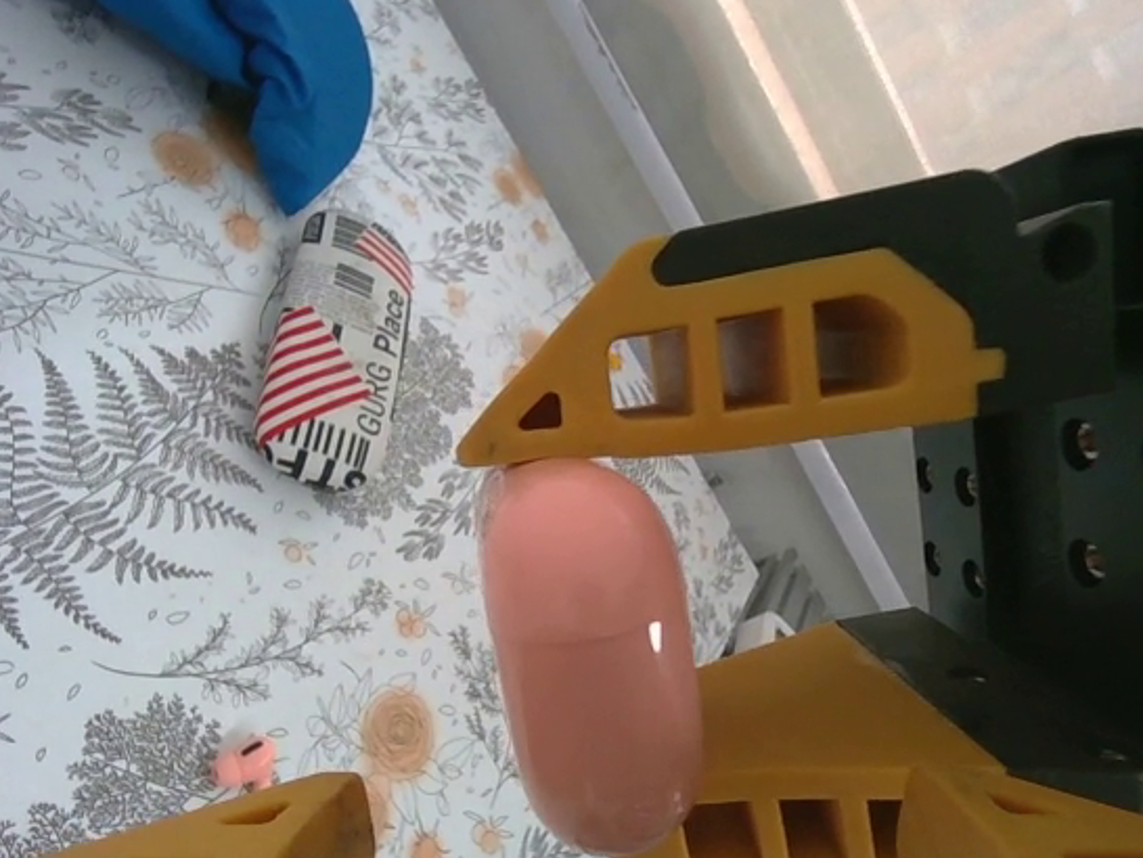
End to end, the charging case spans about 1.7 inches.
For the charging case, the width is 0.8 inches.
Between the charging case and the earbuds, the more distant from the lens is the earbuds.
